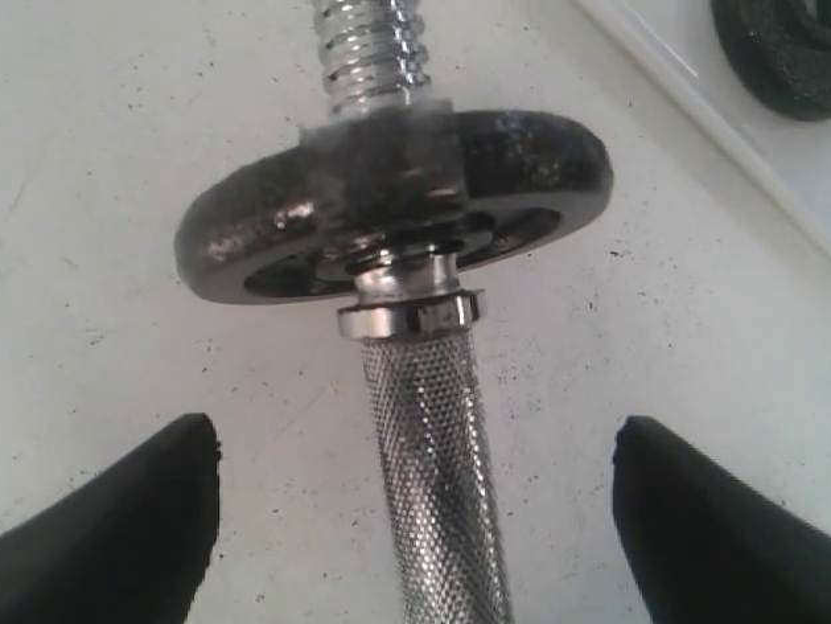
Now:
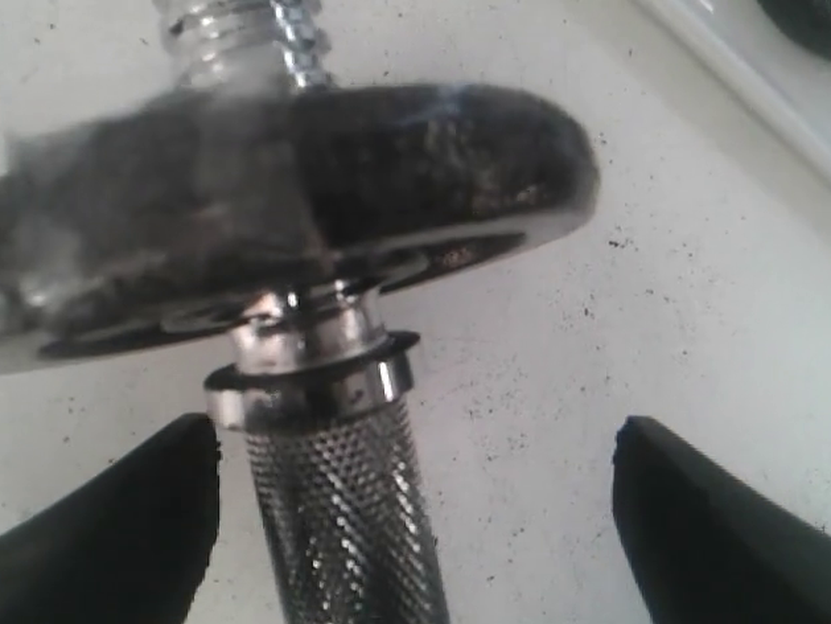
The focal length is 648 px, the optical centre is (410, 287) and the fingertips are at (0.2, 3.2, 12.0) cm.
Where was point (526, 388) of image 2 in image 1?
[543, 362]
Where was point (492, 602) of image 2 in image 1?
[511, 533]
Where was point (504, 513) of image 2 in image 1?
[522, 462]
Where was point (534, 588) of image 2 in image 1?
[544, 526]
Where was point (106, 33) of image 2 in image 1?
[250, 71]
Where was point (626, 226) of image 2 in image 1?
[625, 240]
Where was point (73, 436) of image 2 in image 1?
[208, 368]
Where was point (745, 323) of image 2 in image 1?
[719, 325]
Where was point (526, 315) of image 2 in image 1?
[544, 304]
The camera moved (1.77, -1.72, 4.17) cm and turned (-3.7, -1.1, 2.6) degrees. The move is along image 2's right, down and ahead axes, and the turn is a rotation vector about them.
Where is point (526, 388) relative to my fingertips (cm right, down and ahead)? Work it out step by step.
Same point in image 1: (543, 362)
Lens distortion: small
Without the rotation = (543, 362) rotated by (3.7, 1.1, -2.6) degrees = (558, 314)
Shift in y = 314 - 388 = -74 px
Pixels from centre = 314 - 287 = 27 px
Depth = (focal length · move down - pixels from centre · move ahead) / shift = (648 · (-1.72) - 27 · 4.17) / (-74) = (-1114.56 - 112.59) / (-74) = -1227.15 / (-74) = 16.6 cm
Right of the camera = (x - centre x) · depth / focal length = (526 - 410) · 16.6 / 648 = 3.0 cm
Down from the camera = (y - centre y) · depth / focal length = (388 - 287) · 16.6 / 648 = 2.6 cm
Offset = (right, down, depth) - fingertips = (3.0, 2.6, 16.6) - (0.2, 3.2, 12.0) = (2.8, -0.6, 4.6) cm
Between the fingers? no
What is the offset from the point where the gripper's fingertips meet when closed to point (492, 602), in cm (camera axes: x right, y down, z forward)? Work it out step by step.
Same point in image 1: (511, 533)
Lens distortion: small
Without the rotation = (511, 533) rotated by (3.7, 1.1, -2.6) degrees = (531, 482)
Shift in y = 482 - 602 = -120 px
Pixels from centre = 482 - 287 = 195 px
Depth = (focal length · move down - pixels from centre · move ahead) / shift = (648 · (-1.72) - 195 · 4.17) / (-120) = (-1114.56 - 813.15) / (-120) = -1927.71 / (-120) = 16.1 cm
Right of the camera = (x - centre x) · depth / focal length = (492 - 410) · 16.1 / 648 = 2.0 cm
Down from the camera = (y - centre y) · depth / focal length = (602 - 287) · 16.1 / 648 = 7.8 cm
Offset = (right, down, depth) - fingertips = (2.0, 7.8, 16.1) - (0.2, 3.2, 12.0) = (1.8, 4.6, 4.1) cm
Between the fingers? no
